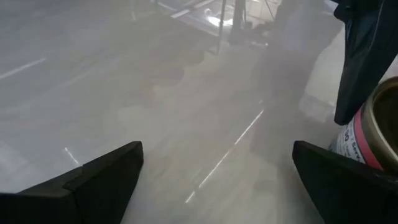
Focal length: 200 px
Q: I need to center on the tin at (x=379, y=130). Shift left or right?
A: right
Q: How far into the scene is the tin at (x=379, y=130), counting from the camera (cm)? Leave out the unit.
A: 7.5
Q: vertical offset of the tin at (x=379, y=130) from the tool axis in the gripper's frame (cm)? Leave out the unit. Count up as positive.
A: 2.4
